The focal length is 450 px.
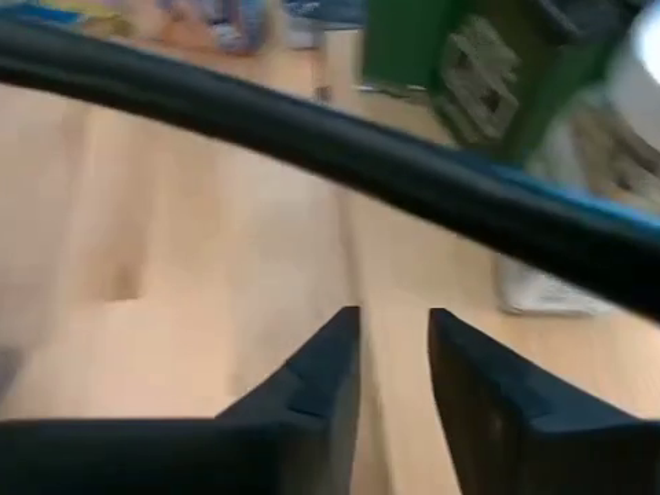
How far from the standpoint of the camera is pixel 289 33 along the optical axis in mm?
321

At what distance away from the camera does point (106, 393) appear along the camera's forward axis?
206mm

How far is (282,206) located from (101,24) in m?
0.199

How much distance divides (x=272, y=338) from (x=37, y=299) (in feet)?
0.394

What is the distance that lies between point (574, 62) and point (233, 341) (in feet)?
0.606

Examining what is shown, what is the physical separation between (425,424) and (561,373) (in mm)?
58

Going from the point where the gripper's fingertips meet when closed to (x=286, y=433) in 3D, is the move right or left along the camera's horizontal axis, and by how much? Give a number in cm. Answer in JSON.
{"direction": "left", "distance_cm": 2.0}

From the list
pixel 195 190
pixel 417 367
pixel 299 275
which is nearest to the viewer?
pixel 417 367

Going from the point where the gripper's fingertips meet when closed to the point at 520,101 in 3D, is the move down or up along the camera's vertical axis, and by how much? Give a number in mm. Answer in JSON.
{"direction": "up", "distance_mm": 75}

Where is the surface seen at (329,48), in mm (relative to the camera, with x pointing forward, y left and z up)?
(253, 0, 113)

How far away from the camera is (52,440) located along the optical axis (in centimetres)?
3.6

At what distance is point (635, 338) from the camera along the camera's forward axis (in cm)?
17.4

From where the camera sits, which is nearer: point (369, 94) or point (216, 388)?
point (216, 388)

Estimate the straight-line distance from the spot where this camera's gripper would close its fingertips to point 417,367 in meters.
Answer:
0.069

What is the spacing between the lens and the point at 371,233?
19.8 cm

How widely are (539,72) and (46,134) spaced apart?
0.916 feet

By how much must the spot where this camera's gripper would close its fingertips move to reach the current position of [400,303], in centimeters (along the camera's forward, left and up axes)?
(7.4, -1.3, -0.4)

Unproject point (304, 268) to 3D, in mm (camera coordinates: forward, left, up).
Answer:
(237, 13, -11)

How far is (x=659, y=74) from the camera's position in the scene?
11.0 cm

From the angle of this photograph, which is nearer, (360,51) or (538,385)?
(538,385)

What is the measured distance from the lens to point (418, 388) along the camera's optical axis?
165mm

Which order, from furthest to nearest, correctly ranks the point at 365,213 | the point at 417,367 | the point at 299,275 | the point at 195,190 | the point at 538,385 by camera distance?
the point at 195,190
the point at 299,275
the point at 365,213
the point at 417,367
the point at 538,385

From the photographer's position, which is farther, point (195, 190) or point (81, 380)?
point (195, 190)

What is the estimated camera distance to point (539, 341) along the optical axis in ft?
0.570

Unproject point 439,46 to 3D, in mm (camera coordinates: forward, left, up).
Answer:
(199, -50, 91)

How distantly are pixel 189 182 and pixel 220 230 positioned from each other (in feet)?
0.129

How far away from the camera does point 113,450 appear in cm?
3.6
